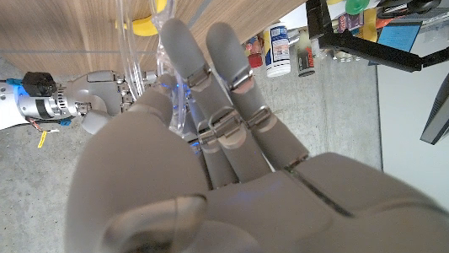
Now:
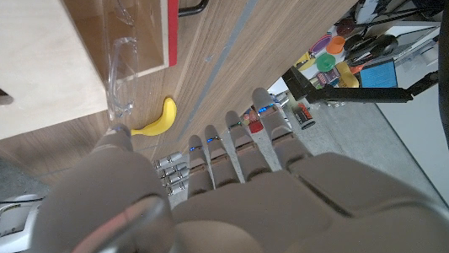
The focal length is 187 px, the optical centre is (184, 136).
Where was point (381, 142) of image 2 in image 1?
[361, 109]
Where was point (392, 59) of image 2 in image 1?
[420, 23]
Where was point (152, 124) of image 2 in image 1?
[142, 20]
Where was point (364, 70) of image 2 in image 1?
[387, 27]
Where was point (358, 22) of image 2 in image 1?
out of view
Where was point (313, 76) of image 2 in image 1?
[336, 17]
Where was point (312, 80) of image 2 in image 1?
[333, 22]
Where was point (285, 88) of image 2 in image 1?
[301, 24]
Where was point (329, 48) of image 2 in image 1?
out of view
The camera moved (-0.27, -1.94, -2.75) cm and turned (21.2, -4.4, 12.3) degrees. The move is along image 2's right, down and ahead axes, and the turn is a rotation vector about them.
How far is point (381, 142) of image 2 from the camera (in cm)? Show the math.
Match in image 1: (361, 109)
Lens distortion: small
Corrected for the turn = (361, 109) rotated by (-21.2, 4.4, -12.3) degrees = (383, 138)
Shift in y = 138 − 142 = -4 px, too small to triangulate
Depth by eye ≈ 152.6 cm
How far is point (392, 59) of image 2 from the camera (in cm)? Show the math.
Match in image 1: (420, 23)
Lens distortion: small, but non-square pixels can throw off triangulation
Depth by eye ≈ 126.1 cm
